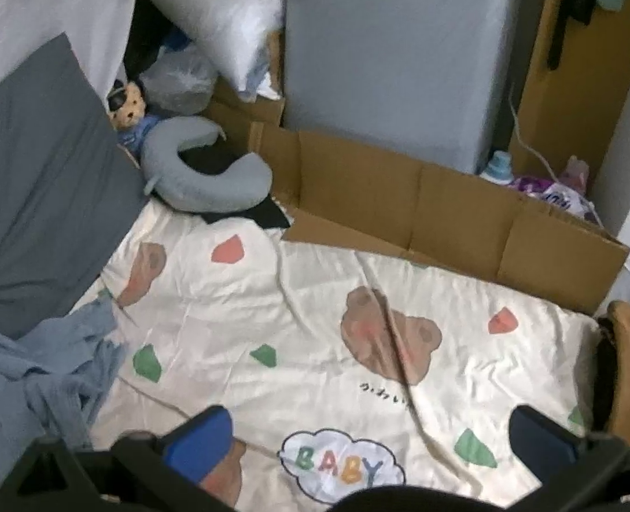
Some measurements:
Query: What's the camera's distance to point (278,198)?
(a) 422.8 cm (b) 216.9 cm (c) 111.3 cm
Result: (c) 111.3 cm
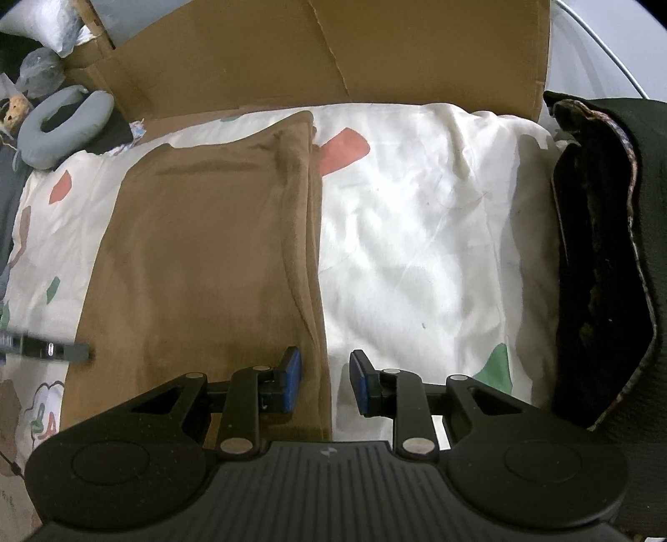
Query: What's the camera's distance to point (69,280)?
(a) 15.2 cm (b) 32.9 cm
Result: (b) 32.9 cm
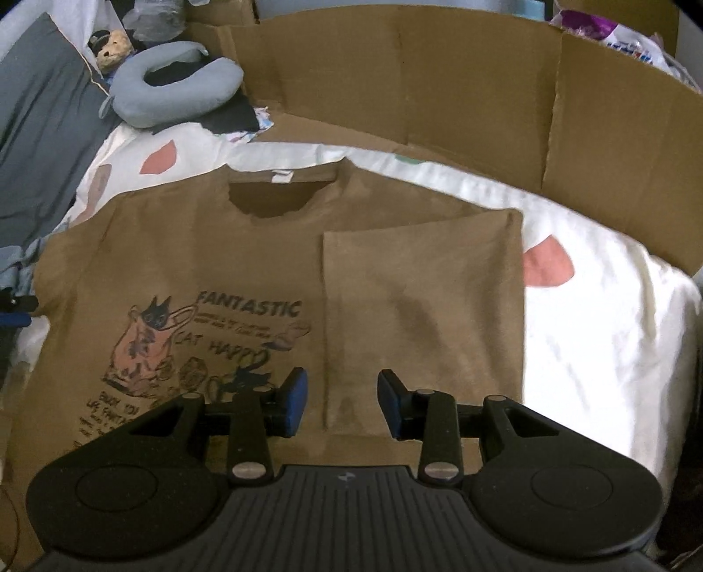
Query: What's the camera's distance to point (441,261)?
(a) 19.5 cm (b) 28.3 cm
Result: (b) 28.3 cm
